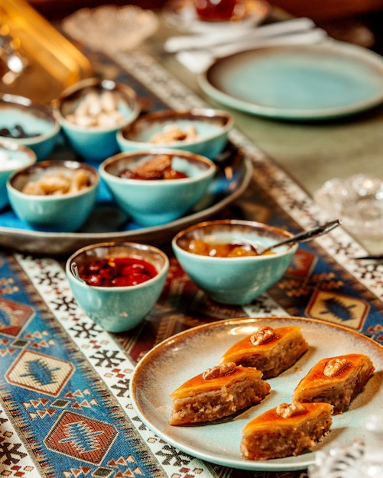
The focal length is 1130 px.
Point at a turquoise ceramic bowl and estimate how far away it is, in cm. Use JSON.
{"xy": [233, 269], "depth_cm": 96.4}
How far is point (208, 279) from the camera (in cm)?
98.1
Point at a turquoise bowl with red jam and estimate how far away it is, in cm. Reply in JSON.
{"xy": [117, 282], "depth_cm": 95.7}
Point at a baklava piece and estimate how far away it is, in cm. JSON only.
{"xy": [217, 394], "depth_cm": 83.6}
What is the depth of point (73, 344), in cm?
96.1
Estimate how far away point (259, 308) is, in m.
1.00
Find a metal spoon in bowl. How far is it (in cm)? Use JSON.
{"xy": [297, 237], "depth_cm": 99.2}
